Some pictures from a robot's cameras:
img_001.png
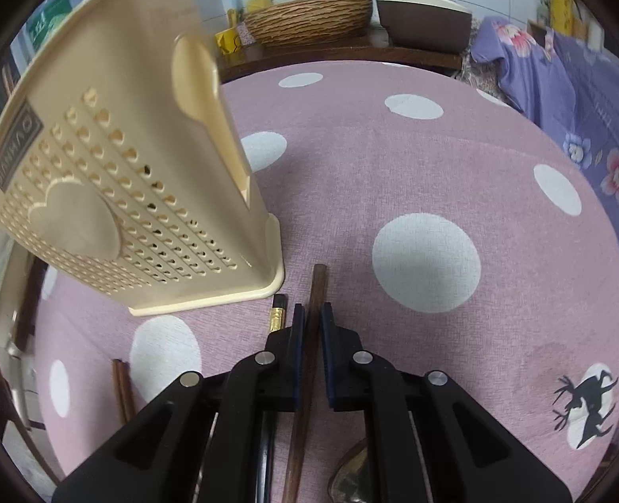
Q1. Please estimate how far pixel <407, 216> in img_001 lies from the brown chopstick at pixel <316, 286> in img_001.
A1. Around 7.7 cm, point to point.

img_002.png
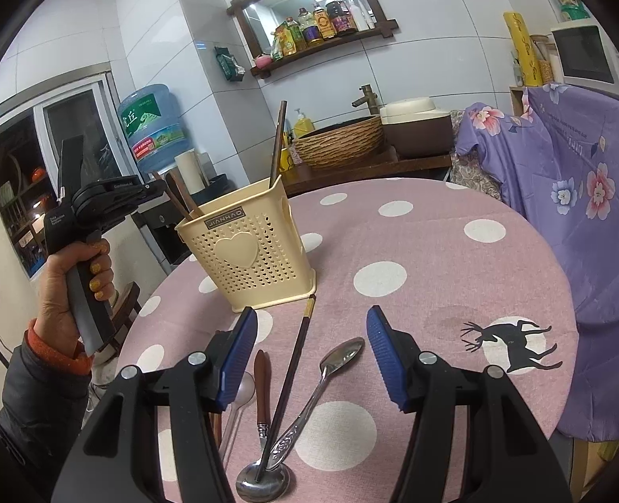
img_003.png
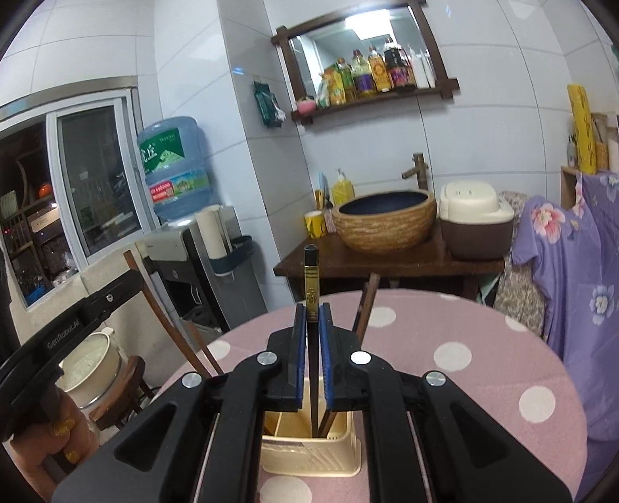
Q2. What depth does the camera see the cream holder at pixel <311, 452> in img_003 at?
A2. It's about 16.7 cm away.

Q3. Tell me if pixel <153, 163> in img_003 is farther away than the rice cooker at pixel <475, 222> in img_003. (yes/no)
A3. Yes

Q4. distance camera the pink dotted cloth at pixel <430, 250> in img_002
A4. The pink dotted cloth at pixel <430, 250> in img_002 sits about 31.7 cm away.

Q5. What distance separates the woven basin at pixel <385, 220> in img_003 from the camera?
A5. Close to 68.7 cm.

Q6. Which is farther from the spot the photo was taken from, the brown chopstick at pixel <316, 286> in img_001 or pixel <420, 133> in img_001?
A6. pixel <420, 133> in img_001

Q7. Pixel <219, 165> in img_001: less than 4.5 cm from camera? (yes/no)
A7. No

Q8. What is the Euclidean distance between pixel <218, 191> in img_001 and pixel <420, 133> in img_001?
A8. 20.6 cm or so.

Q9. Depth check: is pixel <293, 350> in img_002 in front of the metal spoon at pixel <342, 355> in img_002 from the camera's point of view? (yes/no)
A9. No

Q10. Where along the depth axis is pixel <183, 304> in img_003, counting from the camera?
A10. Somewhere near 97.4 cm.

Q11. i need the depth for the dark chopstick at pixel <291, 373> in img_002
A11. 22.7 cm, roughly.

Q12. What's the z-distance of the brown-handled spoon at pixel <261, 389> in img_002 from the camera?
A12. Roughly 21.6 cm from the viewpoint.

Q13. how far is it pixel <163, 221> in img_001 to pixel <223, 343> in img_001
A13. 8.6 cm or so.

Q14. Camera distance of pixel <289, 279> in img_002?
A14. That's 31.5 cm.

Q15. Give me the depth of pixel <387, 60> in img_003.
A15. It's roughly 71.5 cm from the lens.

